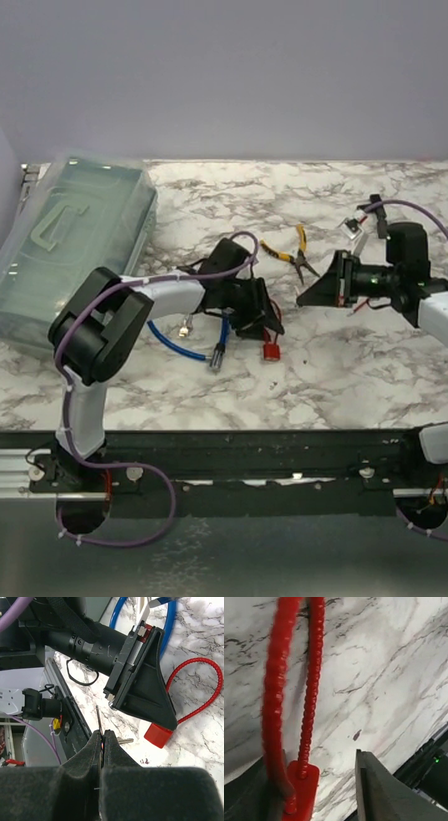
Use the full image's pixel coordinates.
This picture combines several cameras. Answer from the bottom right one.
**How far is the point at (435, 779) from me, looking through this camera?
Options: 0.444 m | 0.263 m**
0.444 m

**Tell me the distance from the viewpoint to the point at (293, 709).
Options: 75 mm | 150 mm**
150 mm

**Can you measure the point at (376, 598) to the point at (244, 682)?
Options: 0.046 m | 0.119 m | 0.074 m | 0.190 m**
0.074 m

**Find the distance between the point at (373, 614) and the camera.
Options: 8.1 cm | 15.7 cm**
15.7 cm

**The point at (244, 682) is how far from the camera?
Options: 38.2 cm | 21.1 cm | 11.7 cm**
11.7 cm

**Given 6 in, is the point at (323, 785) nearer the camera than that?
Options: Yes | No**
No

